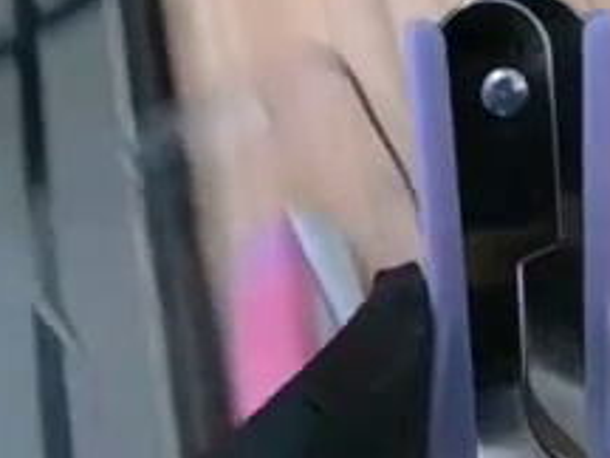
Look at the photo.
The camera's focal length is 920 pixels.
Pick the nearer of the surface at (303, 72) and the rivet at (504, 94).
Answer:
the rivet at (504, 94)
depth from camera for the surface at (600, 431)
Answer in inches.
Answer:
~3.9 inches
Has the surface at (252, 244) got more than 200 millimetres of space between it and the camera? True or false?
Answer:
true
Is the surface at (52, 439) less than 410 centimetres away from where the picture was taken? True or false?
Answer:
true
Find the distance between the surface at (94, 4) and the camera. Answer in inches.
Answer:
~77.5 inches
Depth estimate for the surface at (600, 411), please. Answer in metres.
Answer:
~0.098 metres
